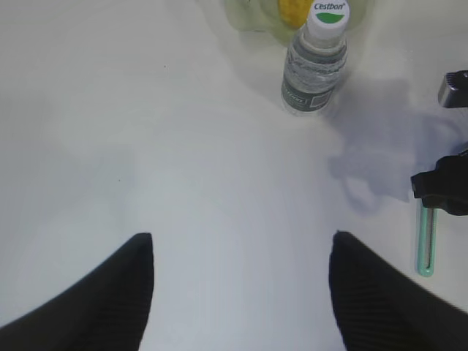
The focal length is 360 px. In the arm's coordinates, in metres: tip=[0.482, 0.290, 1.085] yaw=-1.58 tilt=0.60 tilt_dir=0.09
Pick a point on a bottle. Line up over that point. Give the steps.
Bottle: at (316, 56)
Going straight down, the gripper lands at: (256, 251)
Error right in the image ~ 0.057 m
Error up in the image ~ 0.173 m
Image right, in the arm's axes = (cos(yaw), sin(yaw)) = (cos(-1.58), sin(-1.58)) = (-0.009, -1.000)
Image up, in the arm's axes = (-sin(yaw), cos(yaw)) = (1.000, -0.009)
Move = error right * image right + error up * image up = 0.057 * (-0.009, -1.000) + 0.173 * (1.000, -0.009) = (0.172, -0.059) m
New position = tip + move = (0.482, 0.290) + (0.172, -0.059) = (0.654, 0.231) m
Length of the move = sqrt(0.172**2 + (-0.059)**2) = 0.182 m
Lined up to begin with (within 0.02 m)? 0.182 >= 0.02, so no
